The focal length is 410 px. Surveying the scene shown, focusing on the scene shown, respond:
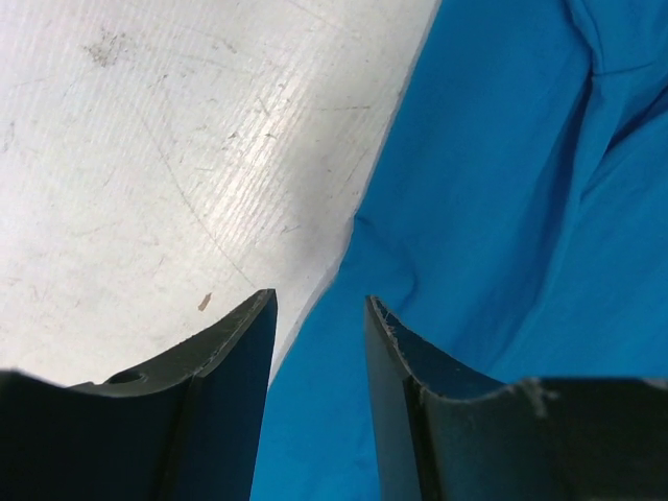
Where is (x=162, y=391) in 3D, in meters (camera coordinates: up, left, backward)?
(-0.020, 0.025, -0.060)

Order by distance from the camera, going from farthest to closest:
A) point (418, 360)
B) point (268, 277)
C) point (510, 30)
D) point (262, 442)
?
point (262, 442) > point (268, 277) > point (510, 30) > point (418, 360)

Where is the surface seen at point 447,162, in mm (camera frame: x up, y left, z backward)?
(45, -56, -198)

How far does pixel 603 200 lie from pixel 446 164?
0.083 metres

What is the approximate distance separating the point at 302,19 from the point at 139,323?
177mm

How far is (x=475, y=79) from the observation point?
186 mm

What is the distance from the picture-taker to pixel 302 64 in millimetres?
185

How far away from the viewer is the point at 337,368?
0.774ft

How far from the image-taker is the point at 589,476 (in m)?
0.030

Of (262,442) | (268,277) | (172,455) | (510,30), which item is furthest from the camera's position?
(262,442)

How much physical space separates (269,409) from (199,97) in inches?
6.93

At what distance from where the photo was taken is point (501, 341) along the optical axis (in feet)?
0.750

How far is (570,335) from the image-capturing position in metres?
0.228

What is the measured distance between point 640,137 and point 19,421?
0.803 feet

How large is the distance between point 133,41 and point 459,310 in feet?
0.677

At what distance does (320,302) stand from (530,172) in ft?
0.409

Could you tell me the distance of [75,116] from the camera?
0.192m

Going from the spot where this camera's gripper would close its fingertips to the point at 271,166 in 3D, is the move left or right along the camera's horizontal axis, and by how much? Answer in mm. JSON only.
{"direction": "left", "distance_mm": 24}

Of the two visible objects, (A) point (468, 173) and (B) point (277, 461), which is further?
(B) point (277, 461)

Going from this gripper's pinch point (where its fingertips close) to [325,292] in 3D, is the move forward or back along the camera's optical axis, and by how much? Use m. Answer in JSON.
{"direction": "forward", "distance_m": 0.072}

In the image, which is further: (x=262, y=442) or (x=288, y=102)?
(x=262, y=442)

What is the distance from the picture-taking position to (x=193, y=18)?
17.8 cm

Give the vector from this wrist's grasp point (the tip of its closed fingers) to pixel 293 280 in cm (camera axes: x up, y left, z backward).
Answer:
(0.4, 1.5, -7.0)

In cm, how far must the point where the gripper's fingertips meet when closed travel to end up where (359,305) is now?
7.7

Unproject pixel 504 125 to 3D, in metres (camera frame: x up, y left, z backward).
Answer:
(0.061, -0.082, -0.193)

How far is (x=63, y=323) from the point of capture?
22.8 cm
